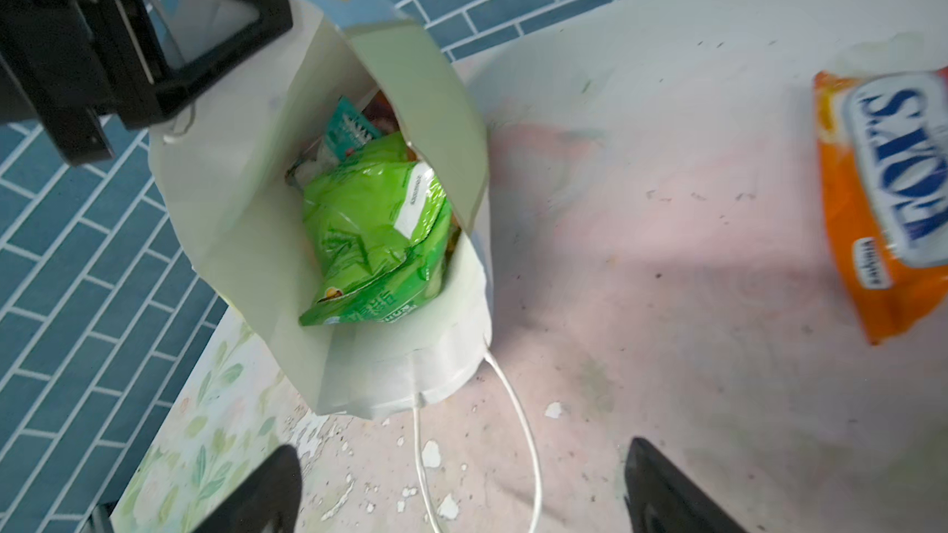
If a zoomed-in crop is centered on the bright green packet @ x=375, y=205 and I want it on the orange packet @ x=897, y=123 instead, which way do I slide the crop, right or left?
right
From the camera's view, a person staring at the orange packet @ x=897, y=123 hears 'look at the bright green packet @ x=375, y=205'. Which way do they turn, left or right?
left
